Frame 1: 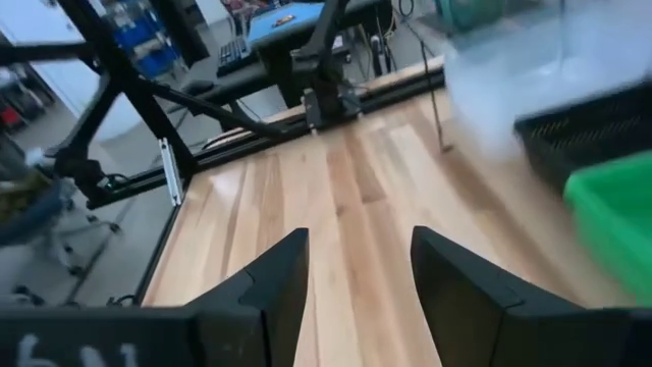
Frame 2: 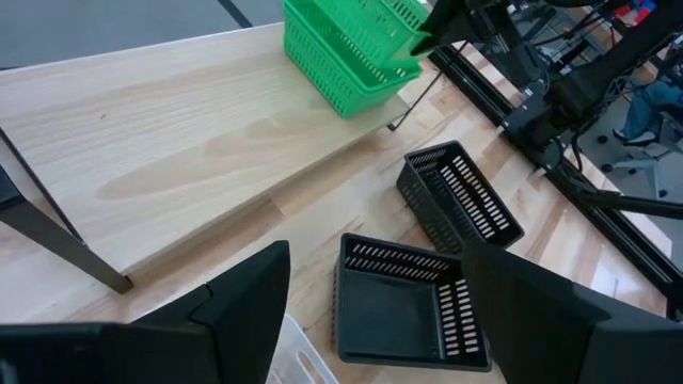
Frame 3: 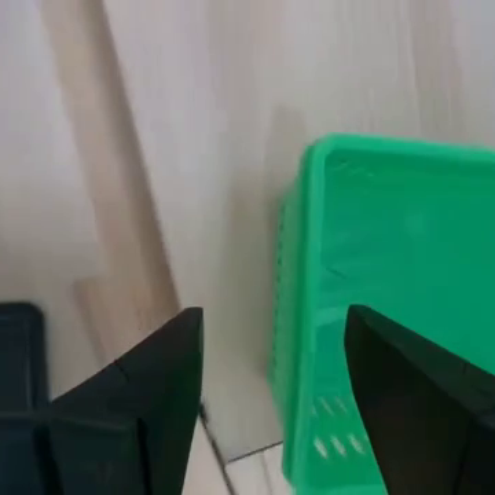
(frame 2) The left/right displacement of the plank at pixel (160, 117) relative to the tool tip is 0.182 m to the left.
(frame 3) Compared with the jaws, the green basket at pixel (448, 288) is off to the right.
